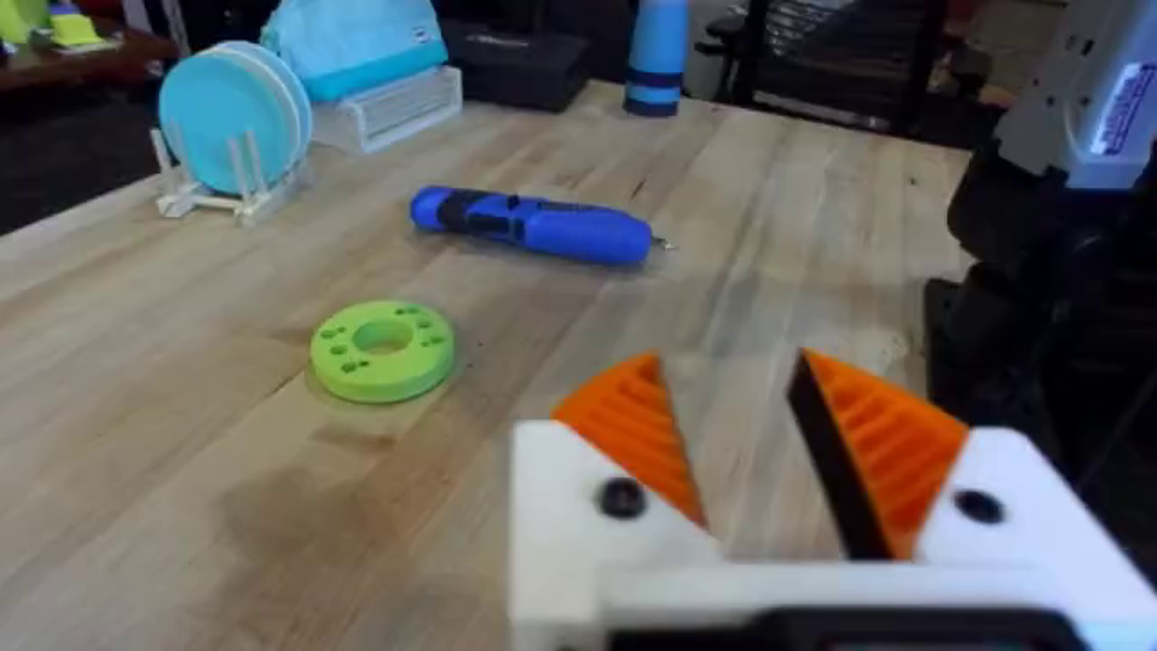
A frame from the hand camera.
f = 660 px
What depth would a depth sensor at the camera report for the pale blue plate seen at 219,100?
Answer: Roughly 56.4 centimeters from the viewpoint.
Is the lime-green disc seen at 384,342's width under 5.4 centimeters? True or false?
Answer: false
Which is the far one, the lime-green disc seen at 384,342 or the white holder seen at 187,196?
Answer: The white holder, it's more distant.
